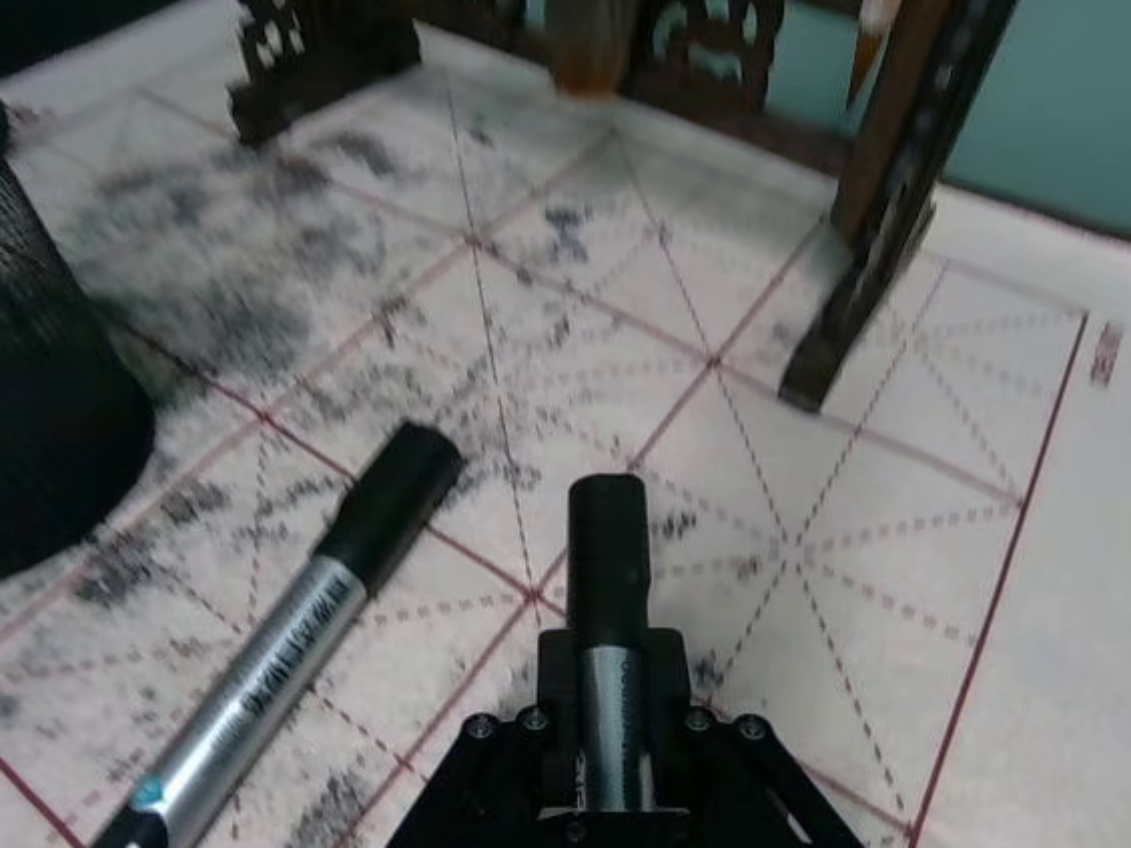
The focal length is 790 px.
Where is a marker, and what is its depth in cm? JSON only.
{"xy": [151, 834], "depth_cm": 15.4}
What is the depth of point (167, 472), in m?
0.227
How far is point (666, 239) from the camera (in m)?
0.305
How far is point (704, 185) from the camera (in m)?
0.330
